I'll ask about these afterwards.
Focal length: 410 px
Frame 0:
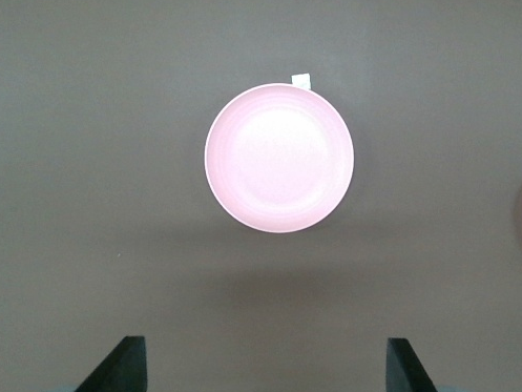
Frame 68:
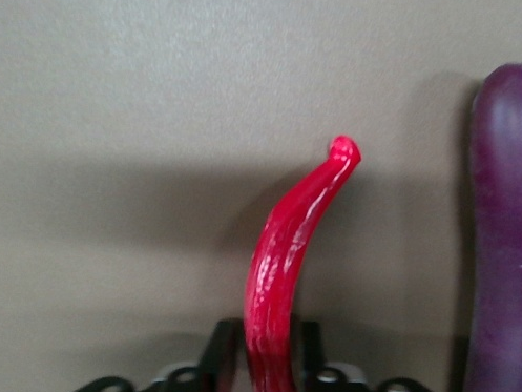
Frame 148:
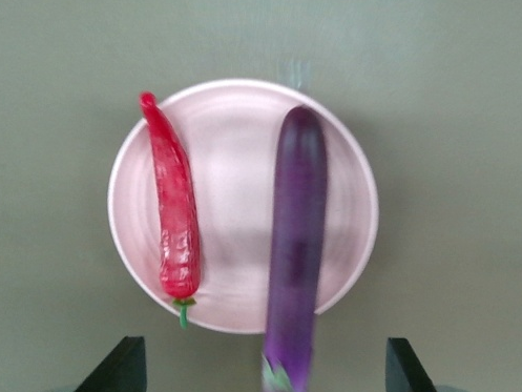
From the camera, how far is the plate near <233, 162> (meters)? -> 0.326
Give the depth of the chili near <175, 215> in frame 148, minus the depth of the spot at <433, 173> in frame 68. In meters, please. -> 0.168
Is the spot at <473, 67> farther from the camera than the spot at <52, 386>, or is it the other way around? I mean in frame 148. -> spot at <52, 386>
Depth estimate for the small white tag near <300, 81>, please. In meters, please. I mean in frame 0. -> 0.550
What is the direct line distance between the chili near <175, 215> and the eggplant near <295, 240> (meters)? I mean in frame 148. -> 0.095
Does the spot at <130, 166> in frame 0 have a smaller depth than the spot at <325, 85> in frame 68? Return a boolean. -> false
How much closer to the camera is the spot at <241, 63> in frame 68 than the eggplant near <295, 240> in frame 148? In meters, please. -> 0.151
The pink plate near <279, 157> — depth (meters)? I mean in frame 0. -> 0.561
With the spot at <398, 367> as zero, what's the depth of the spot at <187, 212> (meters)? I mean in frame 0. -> 0.456
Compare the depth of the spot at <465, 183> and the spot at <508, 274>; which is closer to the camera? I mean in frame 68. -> spot at <508, 274>
